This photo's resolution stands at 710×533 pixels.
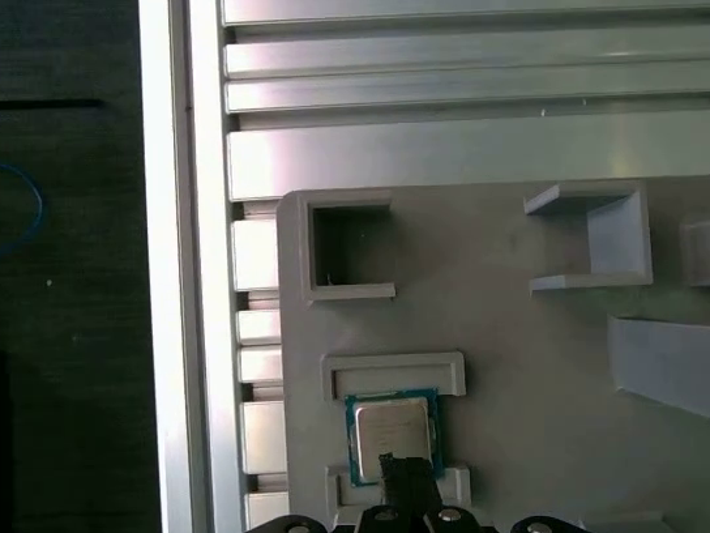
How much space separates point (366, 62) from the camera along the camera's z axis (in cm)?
23.3

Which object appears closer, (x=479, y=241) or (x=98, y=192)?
(x=479, y=241)

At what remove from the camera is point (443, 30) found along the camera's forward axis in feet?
0.769

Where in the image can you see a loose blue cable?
(39, 205)

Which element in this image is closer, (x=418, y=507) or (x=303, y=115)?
(x=418, y=507)

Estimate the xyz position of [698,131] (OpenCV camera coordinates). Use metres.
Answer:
(0.157, -0.062, 0.227)

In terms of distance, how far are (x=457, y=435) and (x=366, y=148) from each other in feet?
0.429

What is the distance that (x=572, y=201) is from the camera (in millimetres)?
194

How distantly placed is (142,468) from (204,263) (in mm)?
989

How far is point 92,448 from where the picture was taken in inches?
41.66

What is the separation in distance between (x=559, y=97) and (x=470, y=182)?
0.188ft

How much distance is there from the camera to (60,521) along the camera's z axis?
1053 mm

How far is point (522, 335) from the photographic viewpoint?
218 mm

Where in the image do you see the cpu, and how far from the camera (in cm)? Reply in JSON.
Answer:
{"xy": [393, 430], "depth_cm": 20.3}

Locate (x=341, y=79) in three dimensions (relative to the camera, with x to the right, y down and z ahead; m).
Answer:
(-0.006, -0.084, 0.232)

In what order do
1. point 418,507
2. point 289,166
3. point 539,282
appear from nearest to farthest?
1. point 418,507
2. point 539,282
3. point 289,166

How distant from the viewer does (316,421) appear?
218 mm

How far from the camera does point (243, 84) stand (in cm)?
23.3

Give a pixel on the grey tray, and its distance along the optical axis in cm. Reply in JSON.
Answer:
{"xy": [547, 388], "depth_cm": 21.7}

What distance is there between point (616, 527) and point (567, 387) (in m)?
0.062
